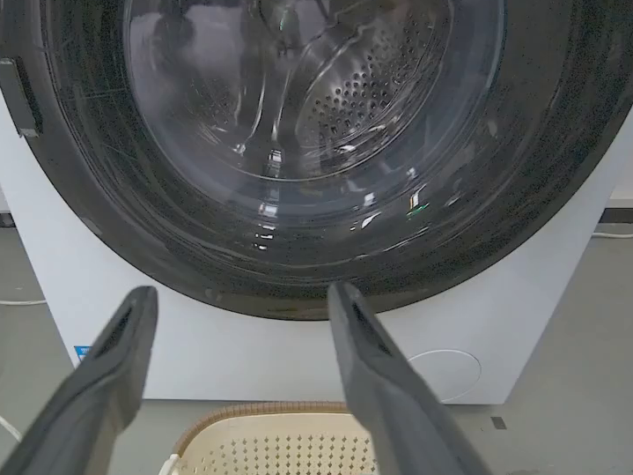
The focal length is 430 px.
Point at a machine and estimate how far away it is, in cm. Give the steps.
Position in the image: (240, 293)
Edges: (2, 184), (614, 184)
Size in pixels = 614 - 2 = 612 px
Actual size ≈ 59.1 cm
Depth = focal length · actual size / size in pixels = 430 · 59.1 / 612 = 41.5 cm
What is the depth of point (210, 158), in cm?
43.8
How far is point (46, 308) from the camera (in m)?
0.854
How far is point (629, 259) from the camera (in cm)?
89.4
